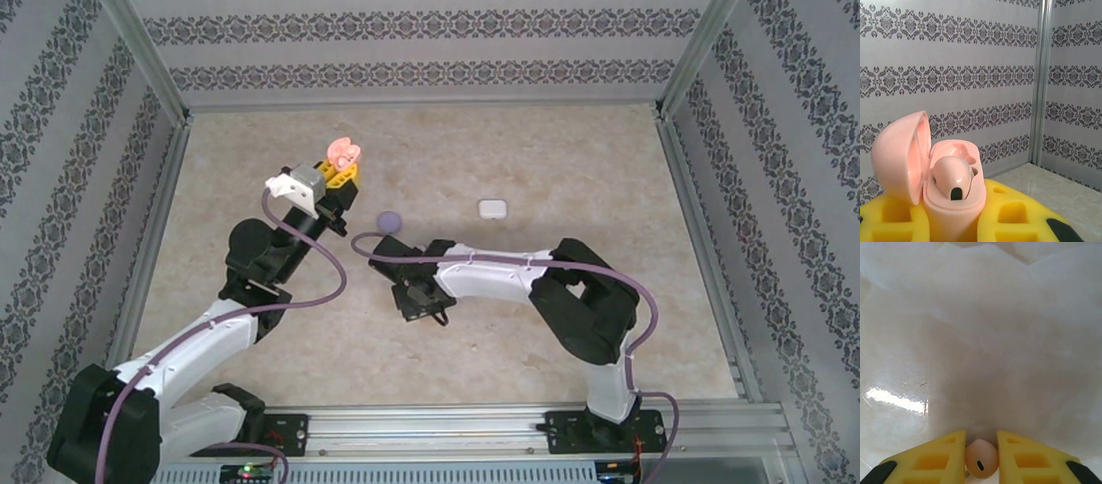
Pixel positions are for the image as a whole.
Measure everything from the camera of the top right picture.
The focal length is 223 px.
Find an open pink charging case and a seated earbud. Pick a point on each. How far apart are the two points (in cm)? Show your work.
Open pink charging case: pixel (945, 213), depth ≈ 6.3 cm
Seated earbud: pixel (952, 179), depth ≈ 6.5 cm
Difference in the image plane ≈ 0.9 cm
Depth difference = 6.5 - 6.3 = 0.2 cm
Total distance = sqrt(difference in the image plane^2 + depth difference^2) = sqrt(0.9^2 + 0.2^2) = 0.9 cm
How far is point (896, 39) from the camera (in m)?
0.53
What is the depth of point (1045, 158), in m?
0.89
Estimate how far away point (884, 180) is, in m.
0.06
